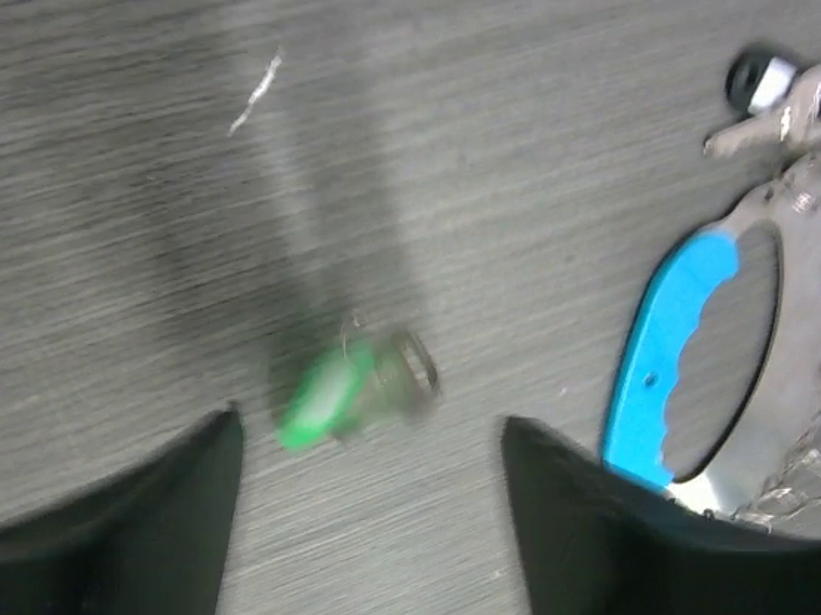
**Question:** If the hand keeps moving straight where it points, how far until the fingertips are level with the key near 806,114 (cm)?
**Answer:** 11.8

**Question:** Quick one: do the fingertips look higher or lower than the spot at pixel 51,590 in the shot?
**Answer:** higher

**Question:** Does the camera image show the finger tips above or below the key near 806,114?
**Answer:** below

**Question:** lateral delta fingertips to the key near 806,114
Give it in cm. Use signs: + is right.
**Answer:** 15.4

